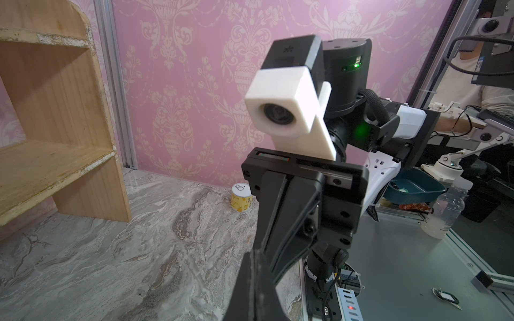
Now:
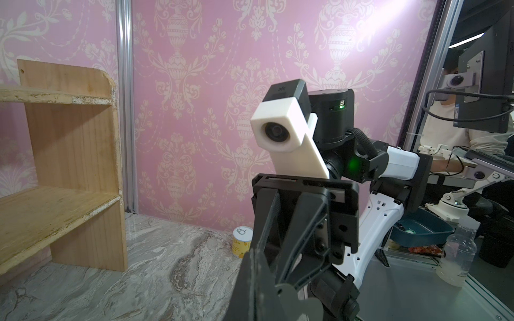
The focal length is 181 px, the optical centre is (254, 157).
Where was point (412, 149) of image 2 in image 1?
[422, 107]
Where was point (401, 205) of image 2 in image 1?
[399, 164]
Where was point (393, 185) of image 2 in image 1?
[395, 144]
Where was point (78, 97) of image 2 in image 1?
[45, 35]
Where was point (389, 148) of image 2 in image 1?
[400, 108]
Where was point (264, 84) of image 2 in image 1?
[266, 27]
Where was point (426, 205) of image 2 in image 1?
[422, 166]
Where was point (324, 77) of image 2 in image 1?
[336, 20]
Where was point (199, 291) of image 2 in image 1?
[200, 240]
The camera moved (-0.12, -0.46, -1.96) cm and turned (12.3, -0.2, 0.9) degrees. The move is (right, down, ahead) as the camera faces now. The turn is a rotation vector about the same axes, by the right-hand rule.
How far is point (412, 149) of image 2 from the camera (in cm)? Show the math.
In image 1: (422, 107)
Lens distortion: small
Without the rotation = (422, 107) rotated by (-12.3, 0.2, -0.9) degrees = (417, 144)
Parallax in x = 417 − 412 = 5 px, too small to triangulate
Depth by eye ≈ 57.3 cm
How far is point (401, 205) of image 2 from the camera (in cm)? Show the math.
In image 1: (399, 164)
Lens distortion: small
Without the rotation = (399, 164) rotated by (-12.3, 0.2, -0.9) degrees = (405, 202)
Parallax in x = 405 − 401 = 4 px, too small to triangulate
Depth by eye ≈ 39.0 cm
